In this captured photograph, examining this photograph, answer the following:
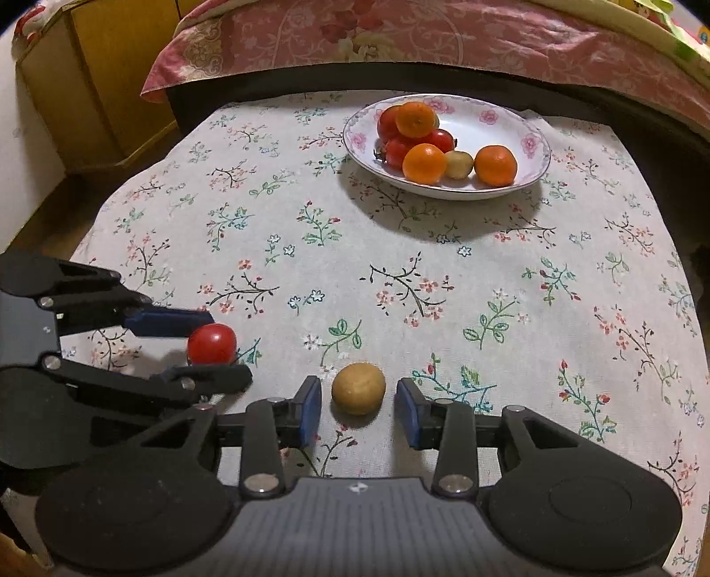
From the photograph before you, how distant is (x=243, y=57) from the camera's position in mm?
348

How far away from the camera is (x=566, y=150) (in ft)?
0.88

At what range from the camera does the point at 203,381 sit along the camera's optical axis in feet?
0.46

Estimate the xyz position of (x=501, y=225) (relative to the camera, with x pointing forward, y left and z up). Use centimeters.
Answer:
(22.0, -10.4, 6.0)

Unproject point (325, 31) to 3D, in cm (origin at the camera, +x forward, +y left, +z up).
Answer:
(30.3, 4.0, 34.4)

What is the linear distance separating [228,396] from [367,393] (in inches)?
3.42

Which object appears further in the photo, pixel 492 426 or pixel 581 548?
pixel 492 426

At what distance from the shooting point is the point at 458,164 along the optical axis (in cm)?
22.7

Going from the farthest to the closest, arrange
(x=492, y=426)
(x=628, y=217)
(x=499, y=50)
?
(x=499, y=50), (x=628, y=217), (x=492, y=426)

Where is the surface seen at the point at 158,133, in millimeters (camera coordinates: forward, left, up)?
(713, 562, 493)

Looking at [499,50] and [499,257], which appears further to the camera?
[499,50]

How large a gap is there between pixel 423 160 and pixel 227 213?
0.17 metres

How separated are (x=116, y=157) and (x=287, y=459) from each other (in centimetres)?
92.1

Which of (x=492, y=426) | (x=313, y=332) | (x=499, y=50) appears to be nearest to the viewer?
(x=492, y=426)

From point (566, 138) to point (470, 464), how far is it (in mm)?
373

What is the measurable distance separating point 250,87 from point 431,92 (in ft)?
0.84

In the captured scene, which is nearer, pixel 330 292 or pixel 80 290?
pixel 80 290

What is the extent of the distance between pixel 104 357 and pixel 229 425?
175 mm

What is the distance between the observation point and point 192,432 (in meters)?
0.07

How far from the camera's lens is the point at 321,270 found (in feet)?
0.71

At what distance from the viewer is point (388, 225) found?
233 millimetres

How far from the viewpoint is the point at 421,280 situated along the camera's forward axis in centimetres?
20.4

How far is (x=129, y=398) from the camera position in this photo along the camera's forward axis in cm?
9.9
